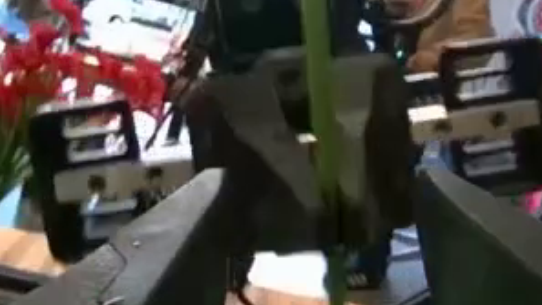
(1) Which is the more distant of point (103, 273) and point (229, 139)?
Solution: Point (229, 139).
(2) What's the camera depth reading for point (256, 139) (centimetres)? Don't use digits.
Solution: Seventeen centimetres.
(3) What is the range offset of point (252, 37) behind point (453, 280) (centimetres)? Don't use digits.
Solution: Twelve centimetres.
(4) How far does point (493, 137) lie from the point of view of this shot (centimetres)? Don't use digits.
Solution: Twenty-one centimetres.
(5) Along the viewing direction, how far away is point (446, 267) (centimetres)? Don't use digits.
Solution: Nine centimetres.
